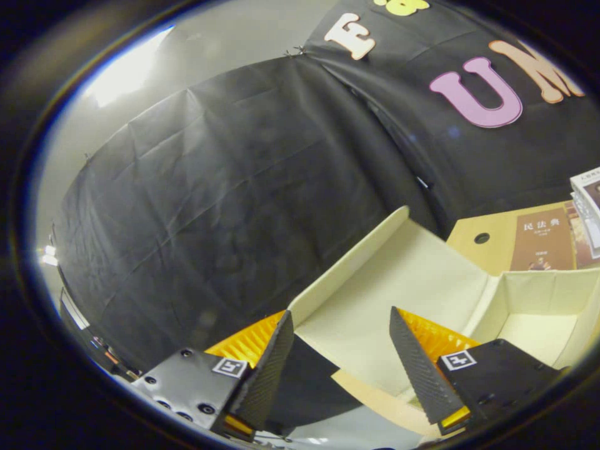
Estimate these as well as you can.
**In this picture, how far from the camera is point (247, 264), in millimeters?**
Roughly 623 millimeters.

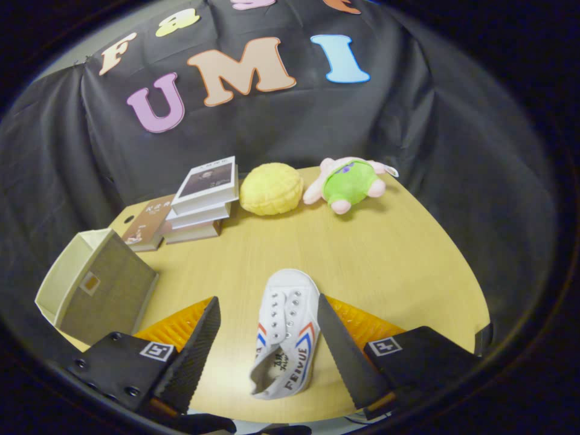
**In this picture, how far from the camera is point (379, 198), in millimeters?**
Roughly 479 millimeters.

